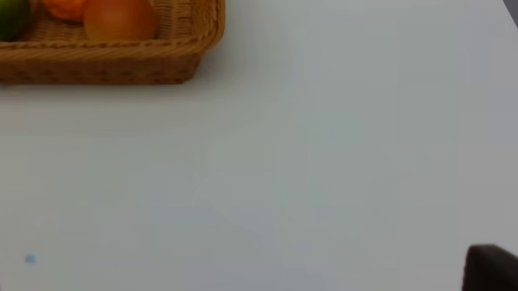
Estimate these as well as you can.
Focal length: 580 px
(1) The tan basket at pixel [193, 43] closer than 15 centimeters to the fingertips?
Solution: no
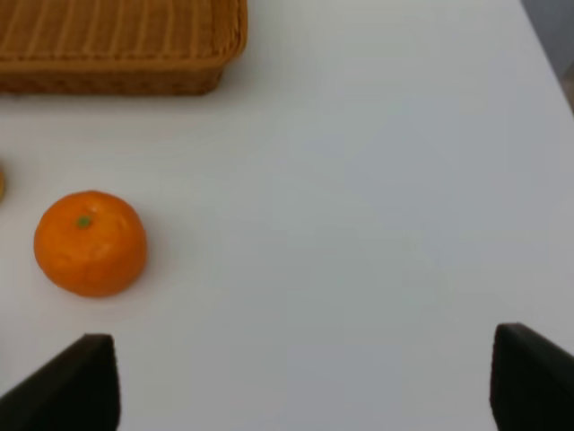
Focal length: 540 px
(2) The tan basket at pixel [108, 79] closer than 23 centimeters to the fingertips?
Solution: no
